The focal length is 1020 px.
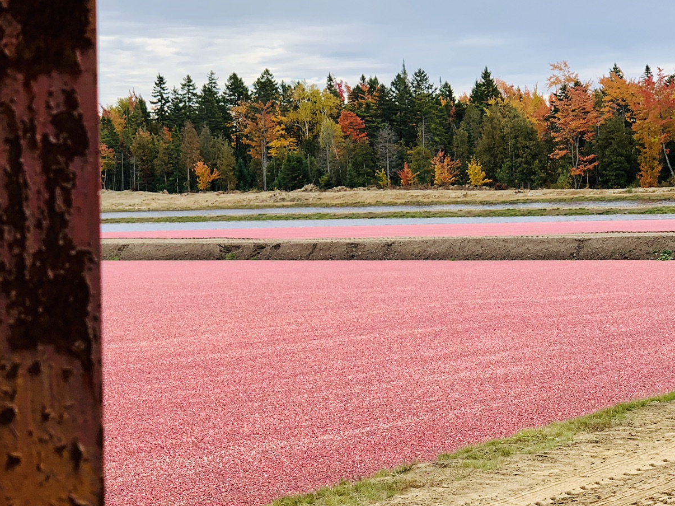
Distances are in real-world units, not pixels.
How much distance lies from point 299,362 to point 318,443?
307cm

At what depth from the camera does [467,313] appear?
42.5ft

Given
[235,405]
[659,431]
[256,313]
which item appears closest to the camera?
[659,431]

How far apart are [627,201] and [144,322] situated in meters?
42.4

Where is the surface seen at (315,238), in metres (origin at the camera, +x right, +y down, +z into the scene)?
(-0.54, -0.37, 25.56)

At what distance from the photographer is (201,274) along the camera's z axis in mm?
19874

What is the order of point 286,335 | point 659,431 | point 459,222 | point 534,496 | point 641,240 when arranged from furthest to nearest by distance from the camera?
1. point 459,222
2. point 641,240
3. point 286,335
4. point 659,431
5. point 534,496

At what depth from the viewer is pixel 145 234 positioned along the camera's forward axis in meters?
33.7

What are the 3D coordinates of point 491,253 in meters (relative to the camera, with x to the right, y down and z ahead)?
(3.25, 0.02, 21.96)

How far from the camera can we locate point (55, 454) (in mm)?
836

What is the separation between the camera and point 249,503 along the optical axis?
5271mm

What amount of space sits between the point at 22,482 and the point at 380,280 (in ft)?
55.9

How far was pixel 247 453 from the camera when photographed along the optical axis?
6.28 m

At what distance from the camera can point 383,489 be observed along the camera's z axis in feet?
17.5

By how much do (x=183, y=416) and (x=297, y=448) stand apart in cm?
133

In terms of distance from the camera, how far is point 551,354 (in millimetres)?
9804

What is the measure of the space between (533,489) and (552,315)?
754 cm

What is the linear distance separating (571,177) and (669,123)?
315 inches

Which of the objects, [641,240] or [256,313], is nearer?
[256,313]

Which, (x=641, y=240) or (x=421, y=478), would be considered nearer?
(x=421, y=478)

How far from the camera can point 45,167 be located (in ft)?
2.65

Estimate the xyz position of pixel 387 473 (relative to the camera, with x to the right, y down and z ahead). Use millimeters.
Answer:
(275, 1220, 5680)

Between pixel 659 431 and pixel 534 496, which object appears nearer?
pixel 534 496
